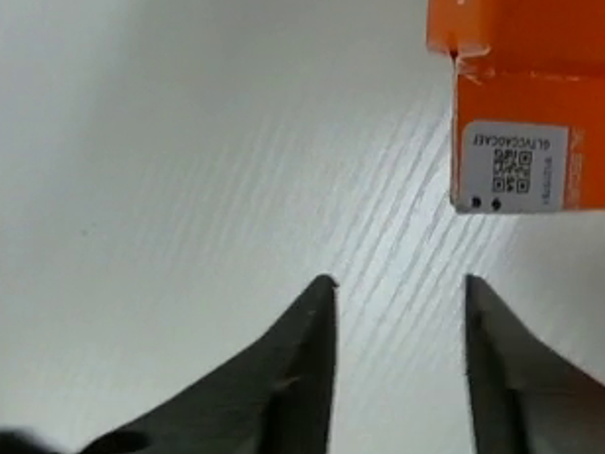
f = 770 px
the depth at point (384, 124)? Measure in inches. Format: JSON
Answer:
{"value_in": 8.1}
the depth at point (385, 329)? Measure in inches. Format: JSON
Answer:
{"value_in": 8.4}
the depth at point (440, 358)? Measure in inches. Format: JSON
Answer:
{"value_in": 8.1}
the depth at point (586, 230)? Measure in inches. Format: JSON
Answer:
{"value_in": 7.2}
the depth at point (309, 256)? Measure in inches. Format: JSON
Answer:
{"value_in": 8.7}
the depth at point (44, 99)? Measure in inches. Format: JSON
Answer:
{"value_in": 10.4}
